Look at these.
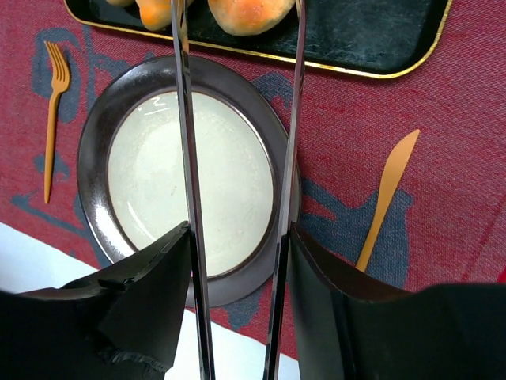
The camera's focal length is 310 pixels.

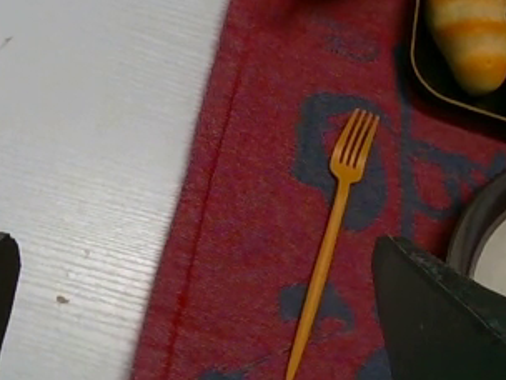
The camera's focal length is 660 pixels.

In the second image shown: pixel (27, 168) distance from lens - 381 mm
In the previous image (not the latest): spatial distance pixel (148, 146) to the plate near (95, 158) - 56 mm
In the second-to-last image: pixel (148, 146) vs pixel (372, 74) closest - pixel (372, 74)
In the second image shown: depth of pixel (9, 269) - 144 mm
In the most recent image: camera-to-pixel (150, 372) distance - 357 mm
